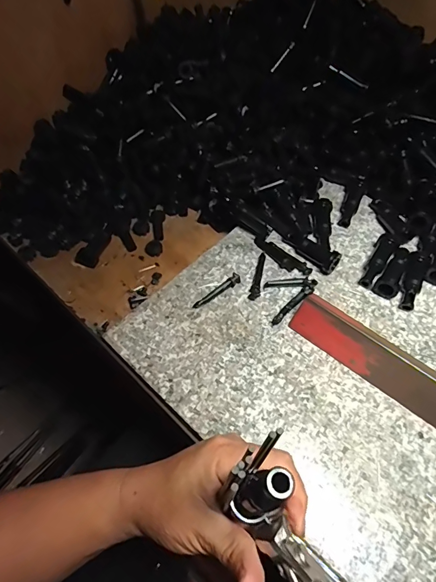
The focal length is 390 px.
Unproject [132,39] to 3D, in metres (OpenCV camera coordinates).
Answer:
(-0.110, -0.322, 0.505)

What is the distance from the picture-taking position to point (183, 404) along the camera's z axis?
0.352 metres

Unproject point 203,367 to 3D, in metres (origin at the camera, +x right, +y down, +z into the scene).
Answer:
(-0.014, 0.071, 0.371)

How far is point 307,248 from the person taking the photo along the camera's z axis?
433 millimetres

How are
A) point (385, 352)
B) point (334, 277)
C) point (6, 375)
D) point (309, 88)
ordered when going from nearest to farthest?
1. point (385, 352)
2. point (334, 277)
3. point (309, 88)
4. point (6, 375)

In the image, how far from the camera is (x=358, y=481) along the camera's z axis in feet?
1.048

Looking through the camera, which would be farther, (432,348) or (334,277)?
(334,277)

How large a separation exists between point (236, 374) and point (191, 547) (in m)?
0.159

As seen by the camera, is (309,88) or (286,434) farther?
(309,88)

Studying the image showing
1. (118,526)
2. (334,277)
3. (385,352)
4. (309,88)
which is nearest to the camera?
(118,526)

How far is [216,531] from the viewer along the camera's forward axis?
0.732ft

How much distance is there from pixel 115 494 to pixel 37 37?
0.485m

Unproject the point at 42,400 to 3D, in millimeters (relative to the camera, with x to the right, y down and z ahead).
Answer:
(-538, 336, 1209)

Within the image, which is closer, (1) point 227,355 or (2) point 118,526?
(2) point 118,526

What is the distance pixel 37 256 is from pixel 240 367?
0.915ft

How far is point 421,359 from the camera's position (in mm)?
381

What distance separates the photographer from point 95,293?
0.446 metres

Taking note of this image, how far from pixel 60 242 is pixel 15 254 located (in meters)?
0.054

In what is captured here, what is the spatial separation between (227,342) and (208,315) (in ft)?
0.116

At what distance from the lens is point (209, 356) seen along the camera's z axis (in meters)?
0.377

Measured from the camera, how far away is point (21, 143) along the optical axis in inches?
20.00

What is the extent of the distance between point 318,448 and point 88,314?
267 millimetres

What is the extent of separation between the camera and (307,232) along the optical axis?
0.460 metres
